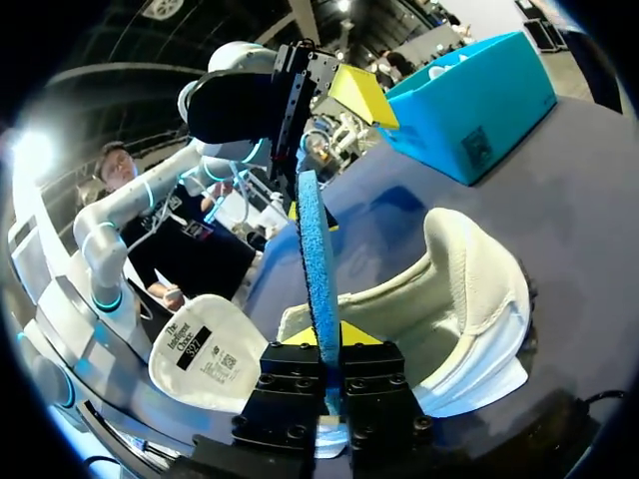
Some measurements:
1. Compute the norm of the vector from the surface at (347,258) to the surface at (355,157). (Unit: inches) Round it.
127
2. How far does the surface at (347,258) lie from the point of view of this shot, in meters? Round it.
0.35
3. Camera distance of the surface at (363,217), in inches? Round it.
16
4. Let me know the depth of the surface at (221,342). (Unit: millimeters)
115
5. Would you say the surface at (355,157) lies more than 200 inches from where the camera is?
no
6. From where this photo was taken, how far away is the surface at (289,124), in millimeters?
156
